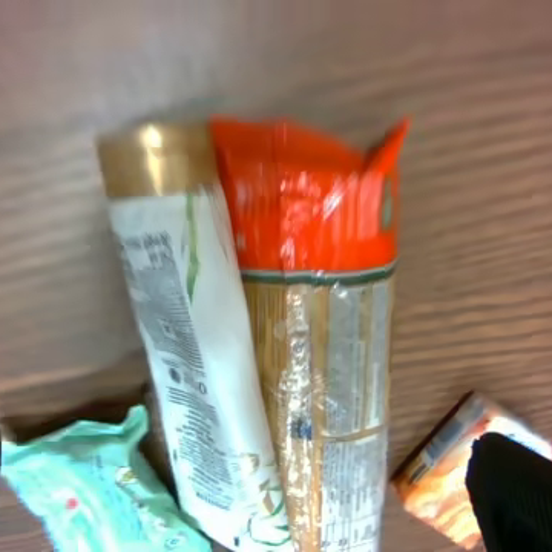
- How long is the gold cap at (157, 155) from one end to the other, in millimeters?
= 44
- how wide would u say the gold cap at (157, 155) is
Report lengths in millimeters.
= 27
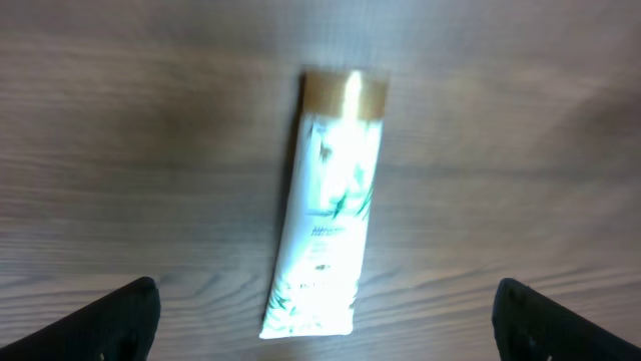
- how wide would u say the tube at (318, 264) is
Report lengths in millimeters.
= 50
